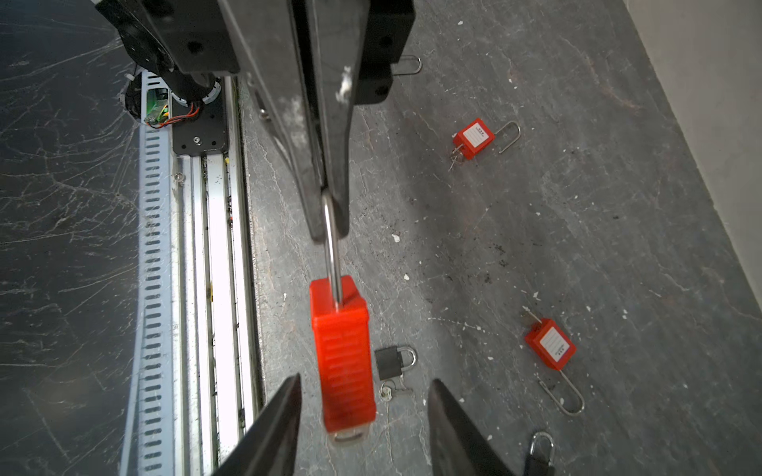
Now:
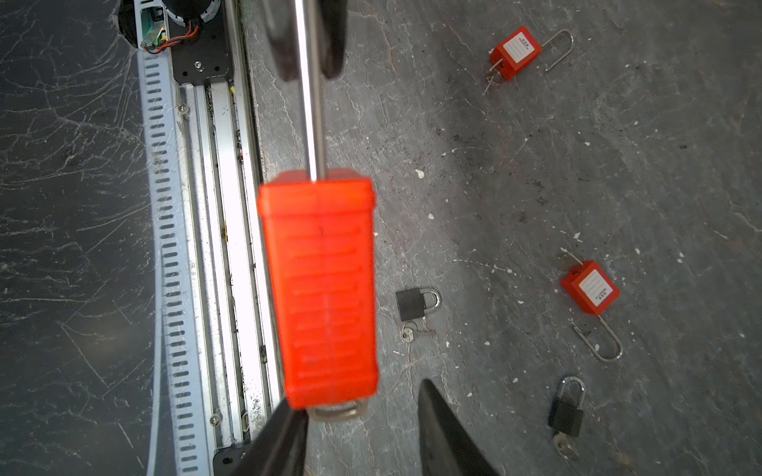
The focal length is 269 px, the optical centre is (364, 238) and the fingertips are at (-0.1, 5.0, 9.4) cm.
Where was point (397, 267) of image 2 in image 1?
[376, 326]
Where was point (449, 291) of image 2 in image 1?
[424, 349]
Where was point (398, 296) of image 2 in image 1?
[376, 355]
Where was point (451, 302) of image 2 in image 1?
[427, 360]
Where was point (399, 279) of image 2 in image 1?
[378, 337]
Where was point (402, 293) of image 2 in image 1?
[381, 351]
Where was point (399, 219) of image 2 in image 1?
[378, 279]
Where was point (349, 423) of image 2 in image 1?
out of view
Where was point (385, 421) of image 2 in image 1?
out of view
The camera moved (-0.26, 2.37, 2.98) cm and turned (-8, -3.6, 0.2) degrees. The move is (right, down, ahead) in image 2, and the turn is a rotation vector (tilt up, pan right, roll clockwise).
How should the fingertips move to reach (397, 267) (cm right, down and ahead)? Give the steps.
Same point in image 1: (376, 326)
Lens distortion: small, but non-square pixels can throw off triangulation
Depth by eye ≈ 32.5 cm
Right of the camera ≈ 4.0 cm
Down from the camera ≈ 3.3 cm
Offset = (right, down, depth) - fingertips = (4.0, 3.3, 32.5) - (-0.1, 5.0, 9.4) = (4.1, -1.7, 23.1) cm
Between the fingers? no
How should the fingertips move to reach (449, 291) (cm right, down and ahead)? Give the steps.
Same point in image 1: (424, 349)
Lens distortion: small, but non-square pixels can throw off triangulation
Depth by eye ≈ 32.3 cm
Right of the camera ≈ 10.2 cm
Down from the camera ≈ 6.1 cm
Offset = (right, down, depth) - fingertips = (10.2, 6.1, 32.3) - (-0.1, 5.0, 9.4) = (10.3, 1.1, 22.9) cm
Between the fingers? no
